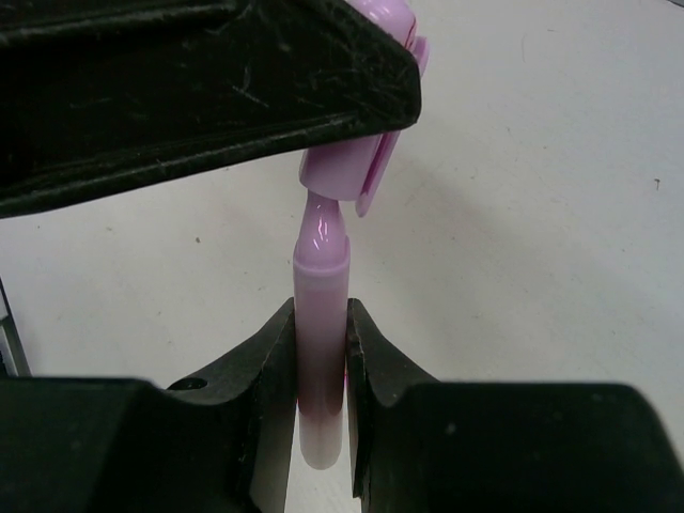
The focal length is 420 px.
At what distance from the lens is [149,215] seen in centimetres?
45.3

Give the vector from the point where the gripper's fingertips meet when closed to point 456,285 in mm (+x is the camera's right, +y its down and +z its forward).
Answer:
(98, 2, 186)

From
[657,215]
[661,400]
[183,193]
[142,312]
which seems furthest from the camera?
[183,193]

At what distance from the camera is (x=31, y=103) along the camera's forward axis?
0.218 feet

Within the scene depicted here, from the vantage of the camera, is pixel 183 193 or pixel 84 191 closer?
pixel 84 191

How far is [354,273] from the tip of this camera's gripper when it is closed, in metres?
0.214

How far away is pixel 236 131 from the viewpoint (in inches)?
2.94

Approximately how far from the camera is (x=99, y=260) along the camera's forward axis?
44.5cm

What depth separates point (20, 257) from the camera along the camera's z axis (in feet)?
1.567

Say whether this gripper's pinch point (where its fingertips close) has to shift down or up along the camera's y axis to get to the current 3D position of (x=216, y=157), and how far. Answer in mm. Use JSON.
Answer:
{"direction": "up", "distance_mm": 35}

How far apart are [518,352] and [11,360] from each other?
480 millimetres

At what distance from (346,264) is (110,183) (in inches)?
2.20

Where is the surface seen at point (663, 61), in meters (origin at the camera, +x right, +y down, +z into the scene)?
(0.288, -0.181, 0.372)

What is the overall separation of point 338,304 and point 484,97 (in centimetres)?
36.9

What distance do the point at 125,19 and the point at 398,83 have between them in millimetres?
45

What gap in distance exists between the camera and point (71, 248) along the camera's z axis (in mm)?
462

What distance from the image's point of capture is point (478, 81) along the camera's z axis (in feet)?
1.360

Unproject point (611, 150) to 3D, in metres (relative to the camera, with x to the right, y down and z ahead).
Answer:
(0.228, -0.095, 0.350)

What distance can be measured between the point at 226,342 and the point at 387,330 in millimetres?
142

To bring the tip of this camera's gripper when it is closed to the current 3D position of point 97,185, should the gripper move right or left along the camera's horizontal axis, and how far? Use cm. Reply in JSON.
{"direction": "left", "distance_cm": 3.4}

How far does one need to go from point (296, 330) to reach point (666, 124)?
389mm

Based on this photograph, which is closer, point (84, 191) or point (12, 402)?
point (12, 402)

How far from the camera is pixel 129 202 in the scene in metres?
0.469

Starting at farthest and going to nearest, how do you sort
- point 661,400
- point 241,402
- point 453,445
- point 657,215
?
1. point 657,215
2. point 661,400
3. point 241,402
4. point 453,445

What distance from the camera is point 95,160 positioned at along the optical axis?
7.1 cm

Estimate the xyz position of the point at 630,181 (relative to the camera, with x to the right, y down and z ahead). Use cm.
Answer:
(23.2, -6.6, 33.5)

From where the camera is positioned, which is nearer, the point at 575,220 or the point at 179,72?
the point at 179,72
